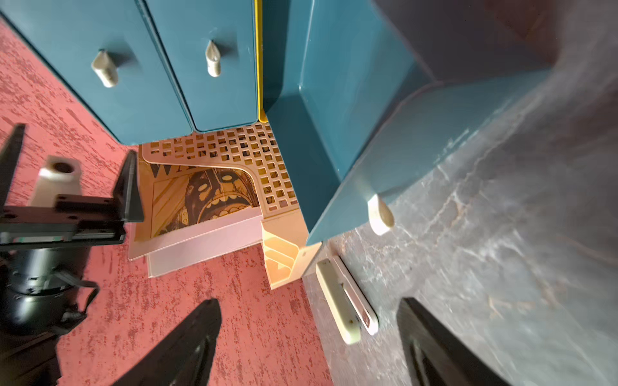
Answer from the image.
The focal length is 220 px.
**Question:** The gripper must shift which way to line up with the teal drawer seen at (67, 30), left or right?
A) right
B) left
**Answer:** B)

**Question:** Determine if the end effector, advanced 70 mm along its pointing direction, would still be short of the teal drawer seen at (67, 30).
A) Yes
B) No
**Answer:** A)

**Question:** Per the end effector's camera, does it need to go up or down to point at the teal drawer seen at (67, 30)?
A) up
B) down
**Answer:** A)

